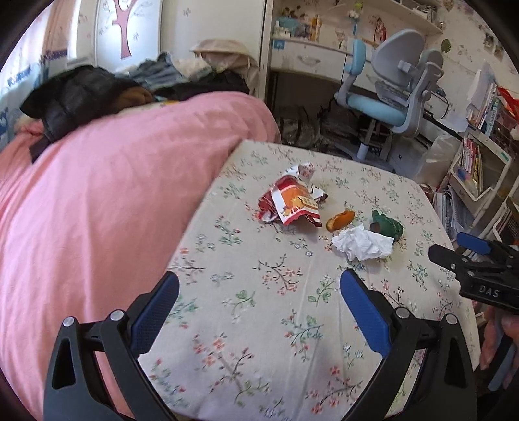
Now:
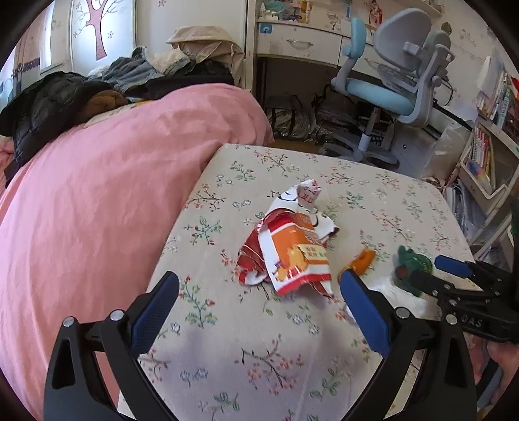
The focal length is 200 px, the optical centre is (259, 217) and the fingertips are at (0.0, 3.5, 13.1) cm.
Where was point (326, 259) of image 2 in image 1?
[317, 207]
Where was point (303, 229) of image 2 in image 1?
[301, 190]
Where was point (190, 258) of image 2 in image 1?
[223, 205]
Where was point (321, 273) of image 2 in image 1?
[313, 212]
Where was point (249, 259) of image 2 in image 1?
[265, 203]
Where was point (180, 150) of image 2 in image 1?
[213, 138]
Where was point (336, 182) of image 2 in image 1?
[328, 170]
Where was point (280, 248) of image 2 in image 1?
[286, 199]
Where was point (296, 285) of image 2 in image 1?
[296, 216]
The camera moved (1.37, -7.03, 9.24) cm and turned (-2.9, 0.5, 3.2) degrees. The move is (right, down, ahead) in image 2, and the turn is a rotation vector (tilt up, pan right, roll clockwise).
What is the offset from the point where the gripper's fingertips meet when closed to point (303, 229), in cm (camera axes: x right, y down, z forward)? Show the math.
Same point in image 1: (301, 190)
Lens distortion: small
Without the rotation = (301, 190) rotated by (2.9, -0.5, -3.2) degrees = (298, 177)
Shift in y = 177 - 229 = -52 px
Pixels from centre = 177 - 217 = -40 px
Depth = (focal length * move down - pixels from centre * move ahead) / shift = (200 * (-7.03) - (-40) * 9.24) / (-52) = (-1406 - (-369.6)) / (-52) = -1036.4 / (-52) = 19.9 cm
Right of the camera = (x - centre x) * depth / focal length = (303 - 259) * 19.9 / 200 = 4.4 cm
Down from the camera = (y - centre y) * depth / focal length = (229 - 217) * 19.9 / 200 = 1.2 cm
Offset = (right, down, depth) - fingertips = (4.4, 1.2, 19.9) - (0.0, 3.5, 13.1) = (4.4, -2.3, 6.8) cm
Would closing now pinch that exact spot? no
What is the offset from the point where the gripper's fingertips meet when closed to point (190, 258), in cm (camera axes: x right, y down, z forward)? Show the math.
Same point in image 1: (223, 205)
Lens distortion: small
Without the rotation = (223, 205) rotated by (2.9, -0.5, -3.2) degrees = (220, 197)
Shift in y = 197 - 258 = -61 px
Pixels from centre = 197 - 217 = -20 px
Depth = (focal length * move down - pixels from centre * move ahead) / shift = (200 * (-7.03) - (-20) * 9.24) / (-61) = (-1406 - (-184.8)) / (-61) = -1221.2 / (-61) = 20.0 cm
Right of the camera ~ -7.4 cm
Down from the camera ~ 4.4 cm
Offset = (right, down, depth) - fingertips = (-7.4, 4.4, 20.0) - (0.0, 3.5, 13.1) = (-7.4, 0.9, 6.9) cm
Would closing now pinch that exact spot? no
